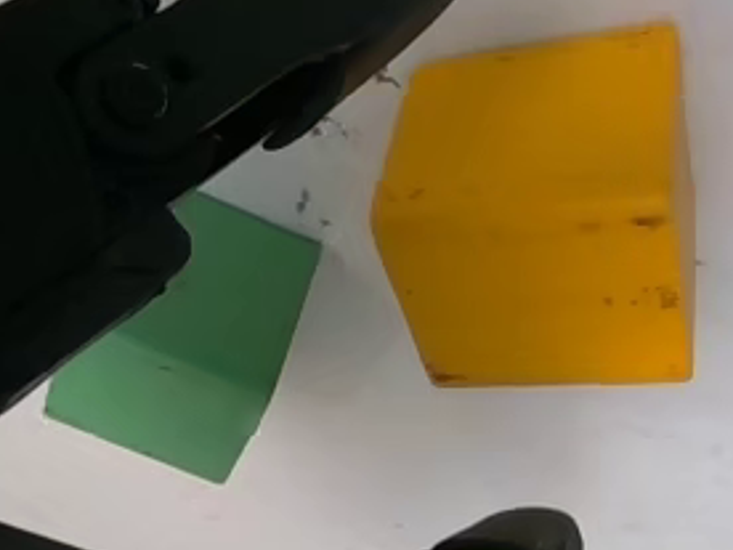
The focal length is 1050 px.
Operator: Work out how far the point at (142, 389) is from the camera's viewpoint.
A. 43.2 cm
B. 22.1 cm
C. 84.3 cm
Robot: B
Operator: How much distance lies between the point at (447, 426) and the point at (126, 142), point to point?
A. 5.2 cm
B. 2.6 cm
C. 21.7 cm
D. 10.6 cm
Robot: C
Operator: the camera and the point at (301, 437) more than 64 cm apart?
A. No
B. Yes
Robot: A
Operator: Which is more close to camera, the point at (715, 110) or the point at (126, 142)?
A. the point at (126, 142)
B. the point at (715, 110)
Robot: A
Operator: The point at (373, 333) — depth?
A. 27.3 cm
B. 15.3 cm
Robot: A
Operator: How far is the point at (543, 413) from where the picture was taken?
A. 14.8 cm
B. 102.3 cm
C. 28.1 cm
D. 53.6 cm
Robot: C
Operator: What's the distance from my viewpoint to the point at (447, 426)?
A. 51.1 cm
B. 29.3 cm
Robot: B
